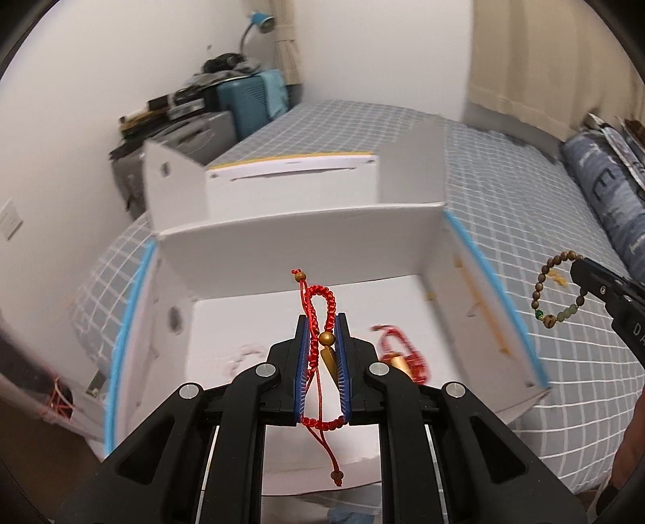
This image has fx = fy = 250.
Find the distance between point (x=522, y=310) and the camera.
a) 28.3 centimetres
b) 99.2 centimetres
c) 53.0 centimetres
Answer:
a)
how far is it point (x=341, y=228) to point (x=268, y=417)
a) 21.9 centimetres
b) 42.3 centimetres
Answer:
a)
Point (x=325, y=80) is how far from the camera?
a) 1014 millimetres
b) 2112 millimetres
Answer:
a)
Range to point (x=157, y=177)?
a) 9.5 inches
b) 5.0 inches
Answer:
a)
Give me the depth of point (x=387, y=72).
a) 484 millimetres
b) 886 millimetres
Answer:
b)
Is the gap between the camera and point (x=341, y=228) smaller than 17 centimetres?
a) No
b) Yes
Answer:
a)
